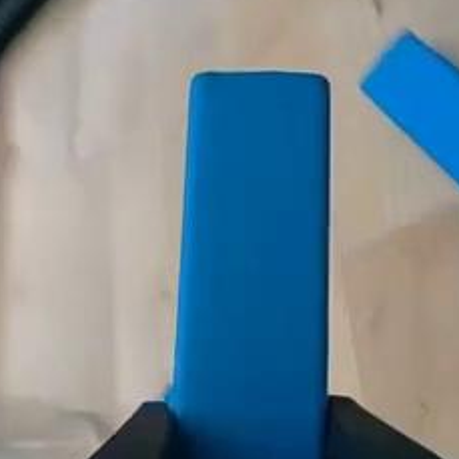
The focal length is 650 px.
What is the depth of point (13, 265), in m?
0.45
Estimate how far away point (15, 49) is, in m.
0.51
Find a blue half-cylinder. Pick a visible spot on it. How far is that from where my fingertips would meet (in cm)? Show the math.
Where the fingertips would meet: pixel (245, 434), depth ≈ 11.0 cm
Blue half-cylinder: pixel (249, 377), depth ≈ 10.0 cm
Ahead = object depth - fingertip depth = 10.0 - 11.0 = -1.0 cm
Right of the fingertips ≈ 0.0 cm
Down from the fingertips ≈ -1.0 cm
Distance = sqrt(ahead^2 + right^2 + down^2) = sqrt((-1.0)^2 + 0.0^2 + (-1.0)^2) = 1.4 cm
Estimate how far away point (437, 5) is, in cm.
22.9
